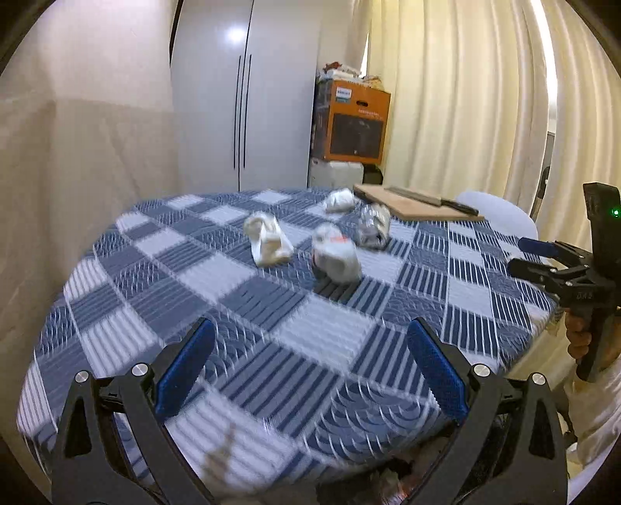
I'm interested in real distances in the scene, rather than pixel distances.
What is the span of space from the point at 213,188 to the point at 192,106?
59.1cm

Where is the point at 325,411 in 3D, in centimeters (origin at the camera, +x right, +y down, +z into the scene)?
(1.1, 11.4, 14.5)

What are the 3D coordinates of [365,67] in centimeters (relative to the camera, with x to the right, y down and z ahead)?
(44.4, -148.0, 144.8)

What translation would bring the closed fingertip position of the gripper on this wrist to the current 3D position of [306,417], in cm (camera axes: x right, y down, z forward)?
(-0.2, 8.0, 1.0)

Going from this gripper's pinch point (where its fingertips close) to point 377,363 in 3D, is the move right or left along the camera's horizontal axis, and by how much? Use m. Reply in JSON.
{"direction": "right", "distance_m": 0.059}

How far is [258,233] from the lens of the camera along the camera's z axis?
0.32 meters

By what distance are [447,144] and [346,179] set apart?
0.69m

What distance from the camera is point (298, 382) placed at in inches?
6.56

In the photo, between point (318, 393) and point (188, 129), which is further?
point (188, 129)

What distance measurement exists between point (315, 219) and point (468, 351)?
352mm

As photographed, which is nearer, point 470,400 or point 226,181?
point 470,400

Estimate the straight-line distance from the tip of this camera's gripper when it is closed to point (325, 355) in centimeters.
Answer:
8.3

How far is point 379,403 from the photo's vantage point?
0.497ft

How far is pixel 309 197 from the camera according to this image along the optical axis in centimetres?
58.5

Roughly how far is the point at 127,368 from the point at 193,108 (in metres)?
1.57

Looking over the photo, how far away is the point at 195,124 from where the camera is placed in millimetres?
1244

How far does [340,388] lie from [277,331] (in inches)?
3.14

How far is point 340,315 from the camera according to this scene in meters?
0.24

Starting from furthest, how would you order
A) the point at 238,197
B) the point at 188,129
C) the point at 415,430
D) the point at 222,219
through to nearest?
1. the point at 188,129
2. the point at 238,197
3. the point at 222,219
4. the point at 415,430

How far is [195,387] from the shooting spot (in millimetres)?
148

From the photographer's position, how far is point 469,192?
2.483 ft

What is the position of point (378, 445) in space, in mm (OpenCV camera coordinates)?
(48, 134, 121)

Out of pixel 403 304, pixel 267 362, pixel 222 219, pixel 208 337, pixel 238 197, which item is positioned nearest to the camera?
pixel 208 337

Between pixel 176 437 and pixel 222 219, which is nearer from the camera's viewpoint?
pixel 176 437

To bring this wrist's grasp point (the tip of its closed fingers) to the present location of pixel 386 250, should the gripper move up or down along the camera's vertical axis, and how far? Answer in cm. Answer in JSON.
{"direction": "up", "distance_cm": 3.9}

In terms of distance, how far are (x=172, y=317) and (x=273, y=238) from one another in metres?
0.15

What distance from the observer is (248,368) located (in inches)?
6.81
